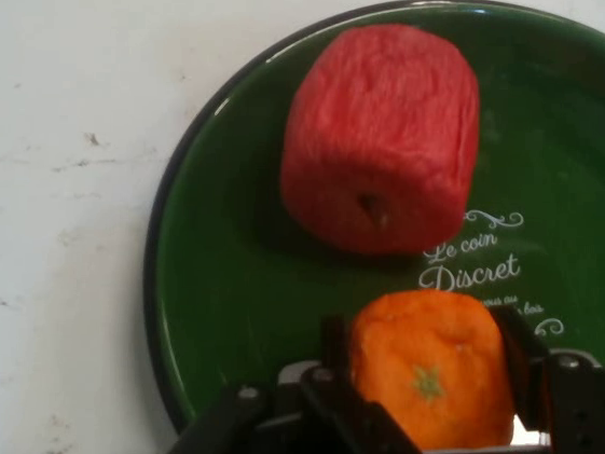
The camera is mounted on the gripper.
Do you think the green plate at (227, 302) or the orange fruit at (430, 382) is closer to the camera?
The orange fruit
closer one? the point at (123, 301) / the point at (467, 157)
The point at (467, 157)
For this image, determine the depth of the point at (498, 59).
27.0cm
